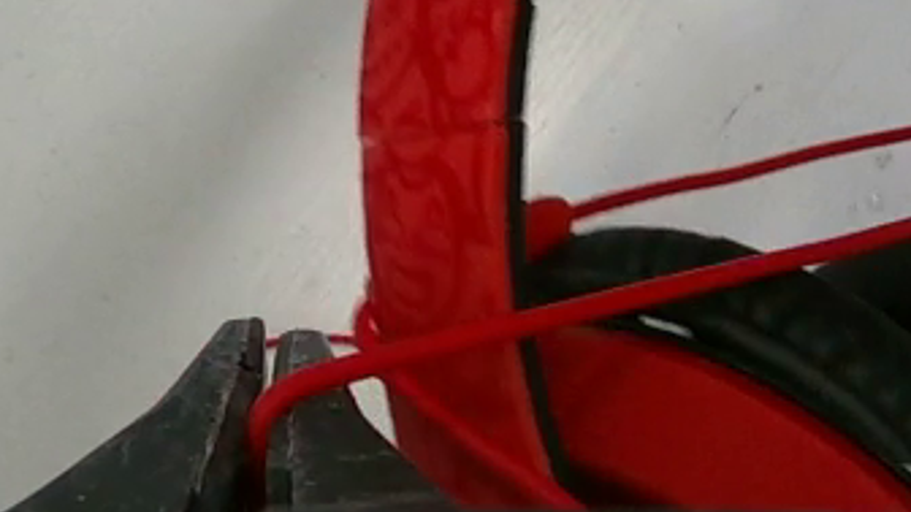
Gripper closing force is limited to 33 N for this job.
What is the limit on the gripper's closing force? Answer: 33 N
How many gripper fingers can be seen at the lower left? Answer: There are two gripper fingers in view.
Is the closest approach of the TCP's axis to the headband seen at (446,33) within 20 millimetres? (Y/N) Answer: N
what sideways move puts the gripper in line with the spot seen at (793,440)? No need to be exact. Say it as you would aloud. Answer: seventy millimetres to the right
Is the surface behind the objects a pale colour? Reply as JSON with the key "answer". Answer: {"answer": "yes"}
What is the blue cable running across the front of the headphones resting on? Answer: The cable is red, not blue; it crosses the headband.
